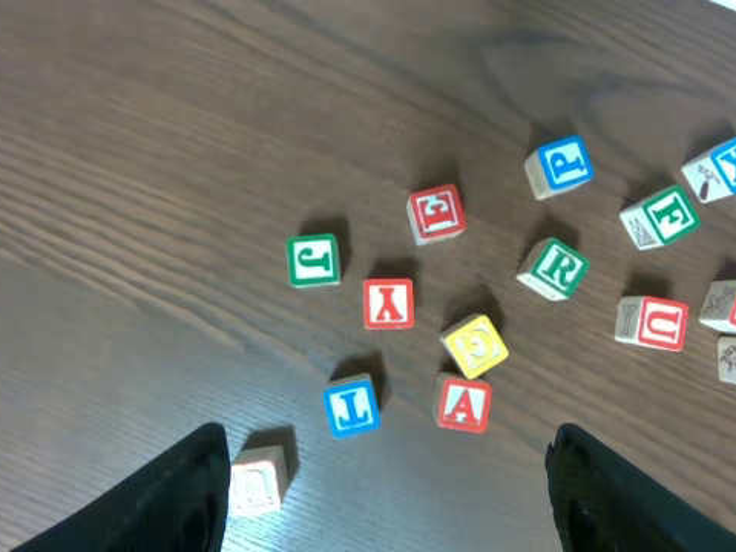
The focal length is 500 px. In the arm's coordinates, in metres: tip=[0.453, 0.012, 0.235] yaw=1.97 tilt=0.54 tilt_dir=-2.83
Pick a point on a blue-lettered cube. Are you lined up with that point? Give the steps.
Blue-lettered cube: at (348, 393)
Spot straight below the gripper: (364, 355)
Offset right in the picture ≈ -0.009 m
Offset up in the picture ≈ -0.020 m
Picture right, in the arm's axes = (cos(yaw), sin(yaw)) = (cos(1.97), sin(1.97)) = (-0.389, 0.921)
Picture up, in the arm's axes = (-sin(yaw), cos(yaw)) = (-0.921, -0.389)
Move = offset right × picture right + offset up × picture up = -0.009 × (-0.389, 0.921) + (-0.020) × (-0.921, -0.389) = (0.022, -0.001) m
New position = tip + move = (0.453, 0.012) + (0.022, -0.001) = (0.475, 0.011) m
Distance to move = √(0.022² + (-0.001)²) = 0.022 m
Lined up (within 0.02 m)? 0.022 ≥ 0.02, so no
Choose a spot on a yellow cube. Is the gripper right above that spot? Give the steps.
Yellow cube: at (471, 339)
Spot straight below the gripper: (364, 355)
Offset right in the picture ≈ 0.065 m
Offset up in the picture ≈ 0.013 m
Picture right, in the arm's axes = (cos(yaw), sin(yaw)) = (cos(1.97), sin(1.97)) = (-0.389, 0.921)
Picture up, in the arm's axes = (-sin(yaw), cos(yaw)) = (-0.921, -0.389)
Move = offset right × picture right + offset up × picture up = 0.065 × (-0.389, 0.921) + 0.013 × (-0.921, -0.389) = (-0.037, 0.055) m
New position = tip + move = (0.453, 0.012) + (-0.037, 0.055) = (0.416, 0.067) m
Distance to move = √((-0.037)² + 0.055²) = 0.066 m
Lined up (within 0.02 m)? 0.066 ≥ 0.02, so no
